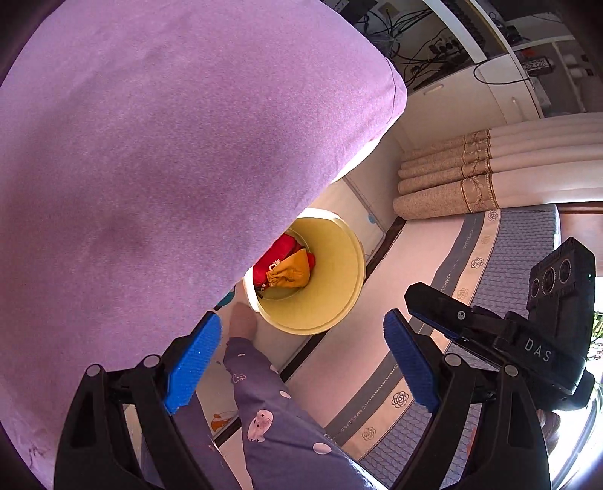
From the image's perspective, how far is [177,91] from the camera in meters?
0.153

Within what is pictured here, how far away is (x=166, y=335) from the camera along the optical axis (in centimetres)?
17.8

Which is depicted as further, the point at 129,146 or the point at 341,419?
the point at 341,419

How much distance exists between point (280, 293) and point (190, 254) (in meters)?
0.578

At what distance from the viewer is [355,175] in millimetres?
885

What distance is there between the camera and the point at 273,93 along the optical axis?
0.188 meters

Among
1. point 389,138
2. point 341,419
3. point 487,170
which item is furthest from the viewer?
point 389,138

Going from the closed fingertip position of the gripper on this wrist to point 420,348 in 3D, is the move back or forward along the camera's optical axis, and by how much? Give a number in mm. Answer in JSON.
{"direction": "back", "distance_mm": 48}

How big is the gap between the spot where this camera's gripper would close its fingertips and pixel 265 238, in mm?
111

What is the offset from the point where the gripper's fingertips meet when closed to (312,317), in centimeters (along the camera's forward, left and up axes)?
(44.9, -2.7, -13.3)

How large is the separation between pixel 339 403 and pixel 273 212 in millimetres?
522

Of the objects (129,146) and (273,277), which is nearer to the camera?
(129,146)

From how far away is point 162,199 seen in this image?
16.1 centimetres

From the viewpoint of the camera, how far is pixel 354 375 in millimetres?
542

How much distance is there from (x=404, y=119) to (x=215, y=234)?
1.031 m

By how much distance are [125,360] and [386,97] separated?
1.514ft

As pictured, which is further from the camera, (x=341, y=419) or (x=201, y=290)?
(x=341, y=419)

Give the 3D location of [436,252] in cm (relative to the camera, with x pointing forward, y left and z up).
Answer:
(65.4, -42.8, -0.3)

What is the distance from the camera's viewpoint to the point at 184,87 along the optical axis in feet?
0.510

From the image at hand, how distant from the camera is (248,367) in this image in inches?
21.38

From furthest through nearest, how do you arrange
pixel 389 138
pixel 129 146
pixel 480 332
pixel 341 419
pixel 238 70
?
pixel 389 138 > pixel 341 419 > pixel 238 70 > pixel 129 146 > pixel 480 332

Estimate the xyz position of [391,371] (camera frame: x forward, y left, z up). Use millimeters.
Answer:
(466, -209, -282)

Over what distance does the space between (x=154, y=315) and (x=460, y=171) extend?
0.854 meters

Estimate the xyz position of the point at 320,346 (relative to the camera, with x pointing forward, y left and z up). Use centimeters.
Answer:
(75.3, -6.3, -32.5)

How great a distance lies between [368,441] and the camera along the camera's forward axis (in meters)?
0.355

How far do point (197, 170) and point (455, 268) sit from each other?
2.068 ft

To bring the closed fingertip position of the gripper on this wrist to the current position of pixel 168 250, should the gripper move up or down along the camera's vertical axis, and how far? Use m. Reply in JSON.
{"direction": "up", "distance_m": 0.036}
